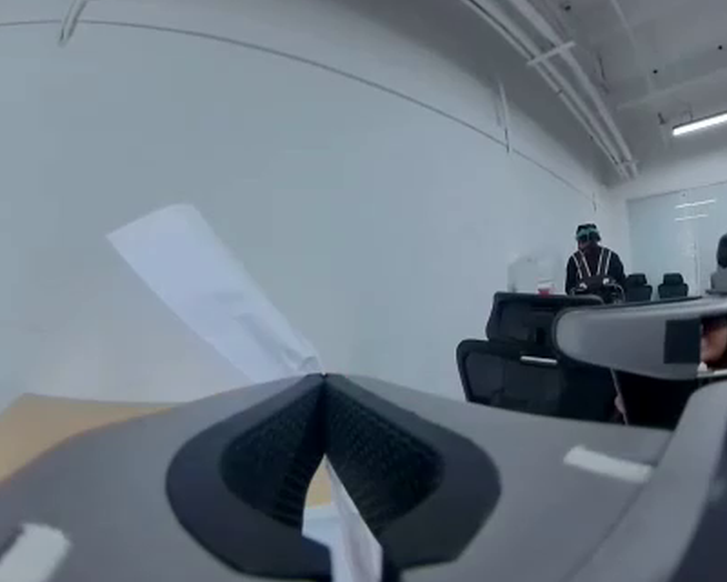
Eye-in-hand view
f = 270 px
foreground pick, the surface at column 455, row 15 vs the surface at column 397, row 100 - The surface at column 397, row 100
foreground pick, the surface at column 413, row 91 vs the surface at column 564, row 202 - The surface at column 413, row 91
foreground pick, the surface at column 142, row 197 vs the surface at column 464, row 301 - The surface at column 142, row 197
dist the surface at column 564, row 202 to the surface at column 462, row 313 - 2.17 meters
